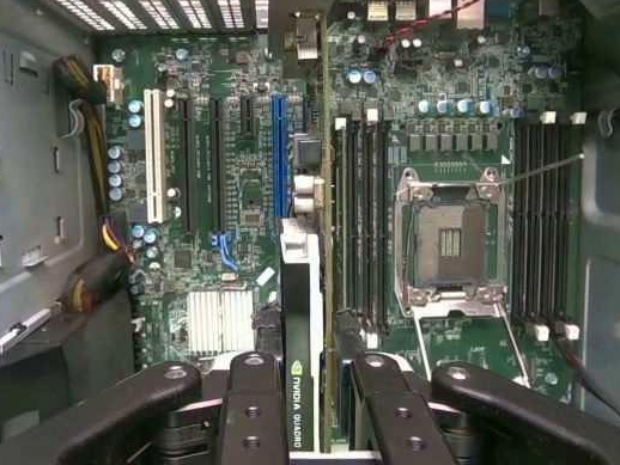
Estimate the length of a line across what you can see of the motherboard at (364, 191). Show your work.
Real span ≈ 31.7 cm
Edges: (109, 181), (577, 200)
Span in the image = sqrt((577 - 109)^2 + (200 - 181)^2) = 468 px
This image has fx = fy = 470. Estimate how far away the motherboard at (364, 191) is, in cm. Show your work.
Distance = focal length * real span / span in the image = 470 * 31.7 / 468 = 31.8 cm
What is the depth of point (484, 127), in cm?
31.8
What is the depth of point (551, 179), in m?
0.318
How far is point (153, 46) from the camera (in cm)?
31.2
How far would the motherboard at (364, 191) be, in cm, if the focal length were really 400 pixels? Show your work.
Distance = focal length * real span / span in the image = 400 * 31.7 / 468 = 27.1 cm
